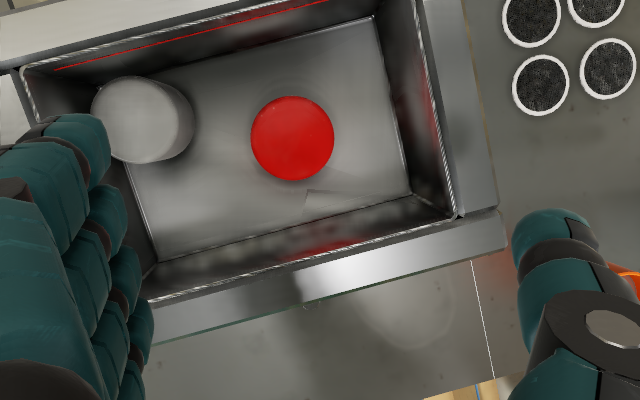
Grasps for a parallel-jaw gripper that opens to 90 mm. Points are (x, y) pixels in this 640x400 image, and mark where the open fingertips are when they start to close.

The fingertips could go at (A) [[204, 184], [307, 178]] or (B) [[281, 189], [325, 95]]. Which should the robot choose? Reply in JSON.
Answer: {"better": "B", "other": "finger_hits_object"}

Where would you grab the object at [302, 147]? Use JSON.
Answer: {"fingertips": [[239, 143], [343, 132]]}

